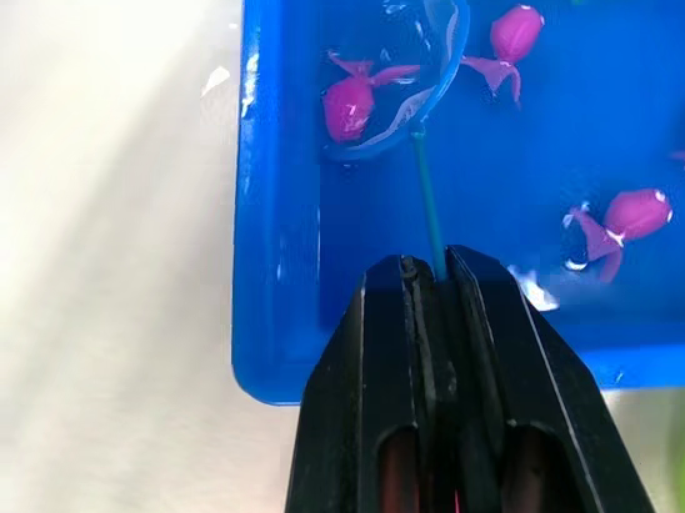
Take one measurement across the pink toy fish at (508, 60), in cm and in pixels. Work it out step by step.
Physical size: about 3.3 cm
Edges: (488, 84), (543, 20)
Apparent size = sqrt((543 - 488)^2 + (84 - 20)^2) = 84 px
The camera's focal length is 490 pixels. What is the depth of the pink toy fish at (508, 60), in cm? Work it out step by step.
Depth = focal length * physical size / apparent size = 490 * 3.3 / 84 = 19.2 cm
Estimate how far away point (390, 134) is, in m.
0.167
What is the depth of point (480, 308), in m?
0.069
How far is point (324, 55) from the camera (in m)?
0.178
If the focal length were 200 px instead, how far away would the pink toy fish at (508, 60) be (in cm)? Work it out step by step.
Depth = focal length * physical size / apparent size = 200 * 3.3 / 84 = 7.9 cm
